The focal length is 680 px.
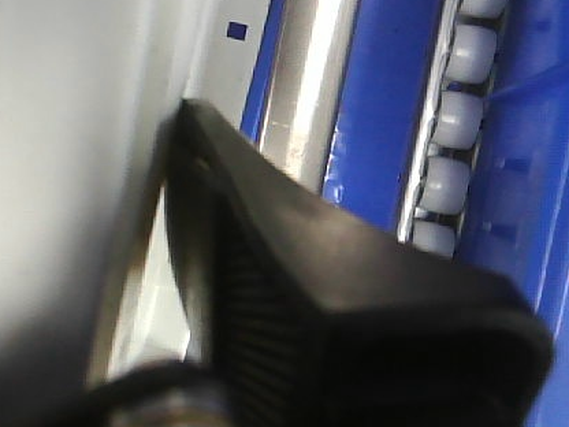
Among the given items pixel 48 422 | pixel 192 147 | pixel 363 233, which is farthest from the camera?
pixel 192 147

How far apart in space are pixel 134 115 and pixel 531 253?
169mm

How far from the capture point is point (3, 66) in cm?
8.1

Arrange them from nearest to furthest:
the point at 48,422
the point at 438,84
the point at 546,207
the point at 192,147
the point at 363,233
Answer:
the point at 48,422 → the point at 363,233 → the point at 192,147 → the point at 546,207 → the point at 438,84

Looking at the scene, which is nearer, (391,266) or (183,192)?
(391,266)

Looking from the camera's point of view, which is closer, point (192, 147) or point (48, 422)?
point (48, 422)

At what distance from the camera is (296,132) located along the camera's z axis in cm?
30.6

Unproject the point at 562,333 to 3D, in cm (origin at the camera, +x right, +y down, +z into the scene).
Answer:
(7.8, 3.3, 19.8)

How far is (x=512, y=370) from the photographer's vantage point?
0.064 m

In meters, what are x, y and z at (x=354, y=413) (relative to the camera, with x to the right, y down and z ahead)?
(0.006, 0.018, 0.061)

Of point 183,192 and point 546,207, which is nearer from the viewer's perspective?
point 183,192

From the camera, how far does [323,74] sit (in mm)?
308

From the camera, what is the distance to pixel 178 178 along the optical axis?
0.364 feet

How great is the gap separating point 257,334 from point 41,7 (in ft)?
0.155

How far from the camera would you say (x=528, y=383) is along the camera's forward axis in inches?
2.57

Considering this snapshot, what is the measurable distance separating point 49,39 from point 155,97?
0.067 ft

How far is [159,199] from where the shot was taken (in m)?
0.119

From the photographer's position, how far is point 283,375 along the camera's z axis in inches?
2.62

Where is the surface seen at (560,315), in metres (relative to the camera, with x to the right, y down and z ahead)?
(0.077, 0.029, 0.199)

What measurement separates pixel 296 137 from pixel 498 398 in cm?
24.6

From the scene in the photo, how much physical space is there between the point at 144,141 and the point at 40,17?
25 millimetres

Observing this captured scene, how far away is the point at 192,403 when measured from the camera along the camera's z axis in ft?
0.190

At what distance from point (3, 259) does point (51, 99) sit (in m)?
0.022
